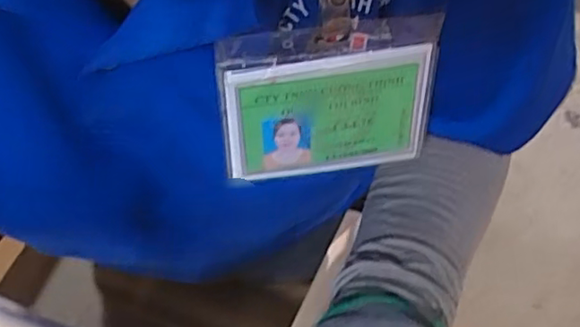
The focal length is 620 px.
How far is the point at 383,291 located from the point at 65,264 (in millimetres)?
442

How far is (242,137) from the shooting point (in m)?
0.29

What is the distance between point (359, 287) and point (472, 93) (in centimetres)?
11.8

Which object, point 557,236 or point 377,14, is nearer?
point 377,14

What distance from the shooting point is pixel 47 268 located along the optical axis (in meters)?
0.64

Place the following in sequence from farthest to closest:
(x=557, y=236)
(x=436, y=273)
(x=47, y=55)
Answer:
1. (x=557, y=236)
2. (x=436, y=273)
3. (x=47, y=55)

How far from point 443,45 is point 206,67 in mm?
109

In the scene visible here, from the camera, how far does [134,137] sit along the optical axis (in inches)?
11.33

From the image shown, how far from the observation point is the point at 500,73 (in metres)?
0.33

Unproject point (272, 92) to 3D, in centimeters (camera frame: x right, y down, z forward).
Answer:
(-0.8, -3.2, 27.9)

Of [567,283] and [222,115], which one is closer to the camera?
[222,115]

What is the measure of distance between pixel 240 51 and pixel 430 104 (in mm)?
103

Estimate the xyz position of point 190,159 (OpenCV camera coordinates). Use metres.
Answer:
(-0.048, -0.002, 0.301)

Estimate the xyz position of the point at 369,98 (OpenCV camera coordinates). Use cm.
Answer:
(3.8, -3.0, 29.2)

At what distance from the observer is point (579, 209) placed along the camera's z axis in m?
1.66

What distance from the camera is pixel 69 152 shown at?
0.952 ft

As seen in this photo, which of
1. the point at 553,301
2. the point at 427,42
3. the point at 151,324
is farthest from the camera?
the point at 553,301

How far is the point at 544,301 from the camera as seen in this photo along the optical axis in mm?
1442

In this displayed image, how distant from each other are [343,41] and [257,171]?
3.04 inches

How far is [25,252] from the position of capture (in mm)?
659

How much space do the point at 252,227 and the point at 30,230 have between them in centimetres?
13.1

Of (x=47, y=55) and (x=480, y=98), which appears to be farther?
(x=480, y=98)

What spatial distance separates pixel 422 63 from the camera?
28.7 cm
